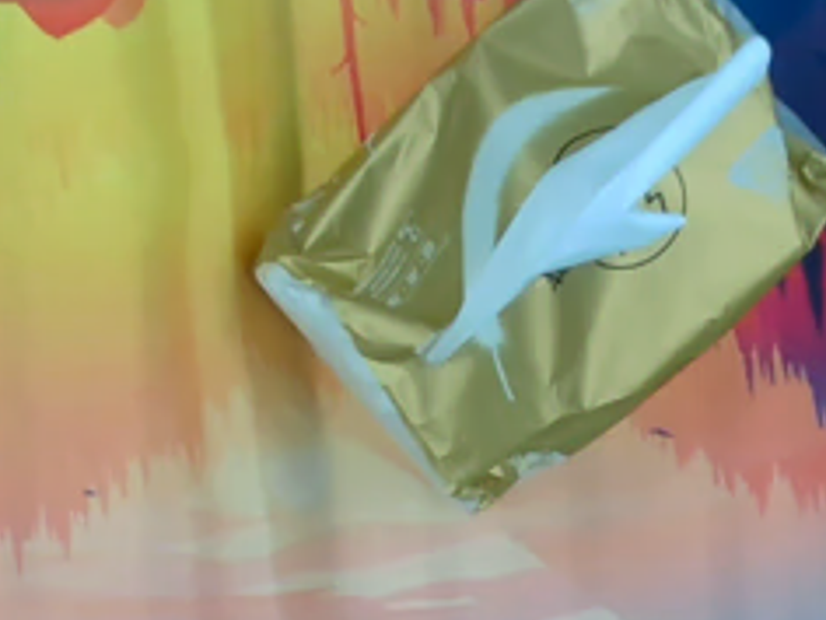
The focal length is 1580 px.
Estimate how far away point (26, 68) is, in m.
0.43
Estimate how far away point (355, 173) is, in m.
0.41
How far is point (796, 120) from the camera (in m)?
0.44
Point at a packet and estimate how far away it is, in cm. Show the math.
Position in the image: (582, 201)
Endpoints: (362, 398), (762, 42)
Span in the image = √((762 − 362)² + (398 − 42)²) = 535 px
Physical span ≈ 12.8 cm
Distance from the camera = focal length × physical span ÷ span in the image = 1580 × 12.8 ÷ 535 = 37.8 cm
